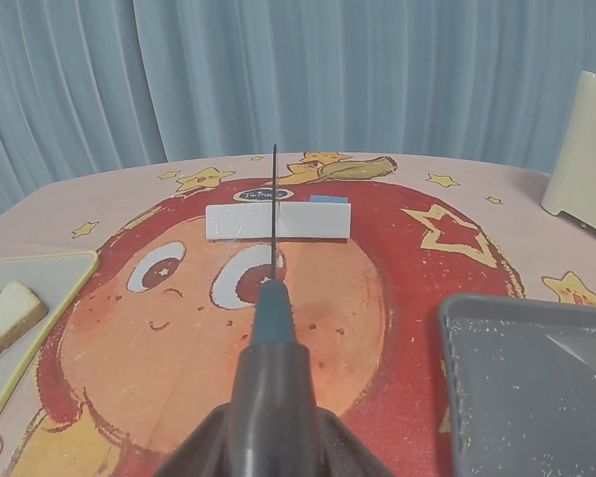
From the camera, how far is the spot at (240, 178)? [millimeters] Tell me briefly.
Along the camera's viewing axis, the spot at (240, 178) is 335 millimeters out.
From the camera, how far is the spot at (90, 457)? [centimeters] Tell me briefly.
From the viewpoint of this photo, the spot at (90, 457) is 7.6 centimeters away.
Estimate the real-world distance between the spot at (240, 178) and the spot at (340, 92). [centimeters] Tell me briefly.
From the spot at (240, 178) to the spot at (340, 92) it is 59.9 centimeters.
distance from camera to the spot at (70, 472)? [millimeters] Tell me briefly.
Along the camera's viewing axis, the spot at (70, 472) is 67 millimeters out.
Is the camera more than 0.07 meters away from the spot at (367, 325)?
Yes
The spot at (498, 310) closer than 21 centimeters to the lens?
Yes
